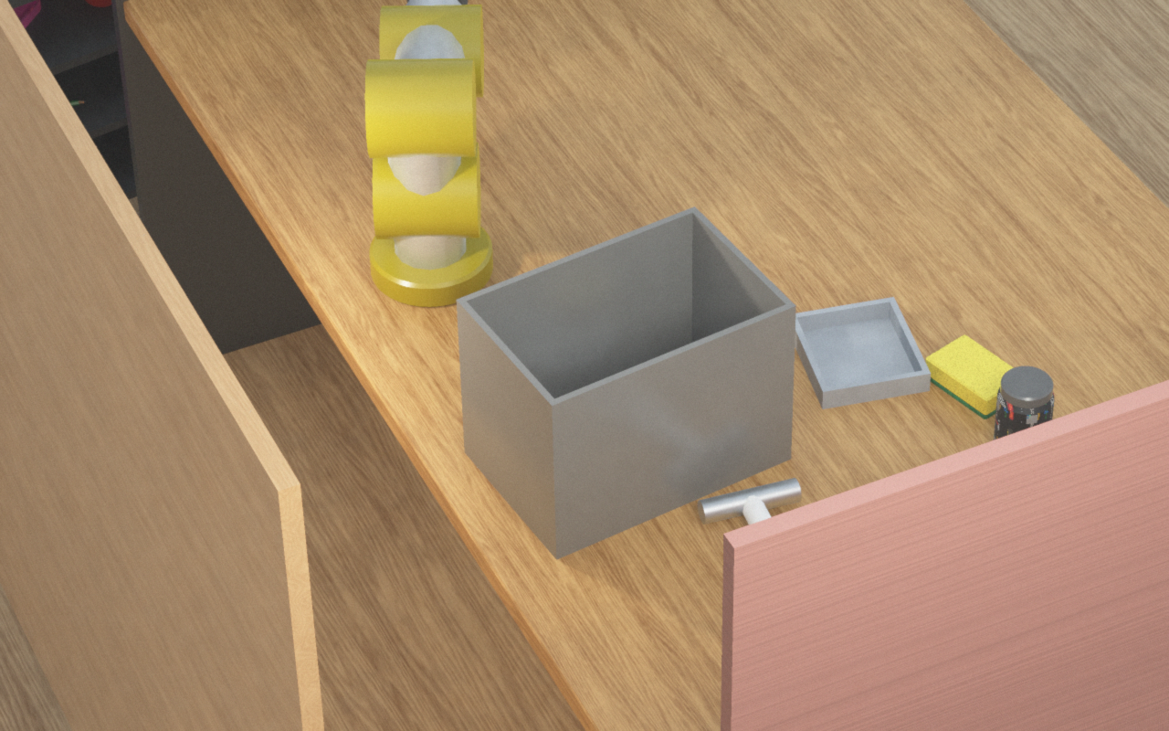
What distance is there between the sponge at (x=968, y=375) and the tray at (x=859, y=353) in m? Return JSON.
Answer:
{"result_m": 0.14}
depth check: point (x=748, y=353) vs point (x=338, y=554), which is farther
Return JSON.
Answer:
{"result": "point (x=338, y=554)"}
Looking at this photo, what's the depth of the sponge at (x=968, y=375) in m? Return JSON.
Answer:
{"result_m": 3.76}
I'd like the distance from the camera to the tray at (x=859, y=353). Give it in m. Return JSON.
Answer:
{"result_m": 3.83}
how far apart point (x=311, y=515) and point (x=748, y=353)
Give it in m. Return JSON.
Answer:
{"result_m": 1.17}
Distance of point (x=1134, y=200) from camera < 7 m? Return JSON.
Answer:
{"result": true}
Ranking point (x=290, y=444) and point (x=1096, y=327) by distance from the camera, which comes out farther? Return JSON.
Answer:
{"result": "point (x=290, y=444)"}
